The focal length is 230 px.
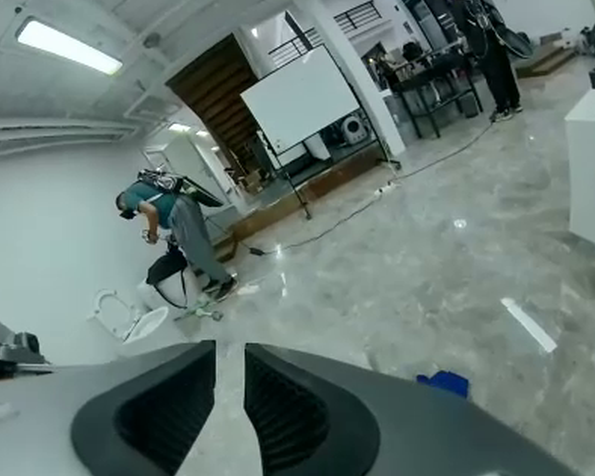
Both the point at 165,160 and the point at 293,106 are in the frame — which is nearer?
the point at 293,106

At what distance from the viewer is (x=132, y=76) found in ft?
6.885

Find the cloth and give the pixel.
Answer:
[446,383]

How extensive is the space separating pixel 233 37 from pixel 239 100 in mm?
1293

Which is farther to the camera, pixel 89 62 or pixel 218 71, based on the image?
pixel 218 71

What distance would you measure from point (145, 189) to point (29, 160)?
1.540 m

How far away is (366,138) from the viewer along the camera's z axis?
344.4cm

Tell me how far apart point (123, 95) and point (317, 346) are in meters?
3.875

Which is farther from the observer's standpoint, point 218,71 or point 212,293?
point 218,71

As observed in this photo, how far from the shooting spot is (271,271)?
2.174 m

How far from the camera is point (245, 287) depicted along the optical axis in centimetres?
211.2

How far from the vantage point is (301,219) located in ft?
9.565

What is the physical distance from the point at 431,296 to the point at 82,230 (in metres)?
3.055

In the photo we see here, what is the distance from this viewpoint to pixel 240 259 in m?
2.780

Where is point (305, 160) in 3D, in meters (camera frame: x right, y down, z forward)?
(0.176, -1.330, 3.914)

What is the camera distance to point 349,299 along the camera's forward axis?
1408 mm

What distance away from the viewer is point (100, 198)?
2.180 m

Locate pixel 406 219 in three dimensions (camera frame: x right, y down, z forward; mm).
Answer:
(866, -136, 1810)
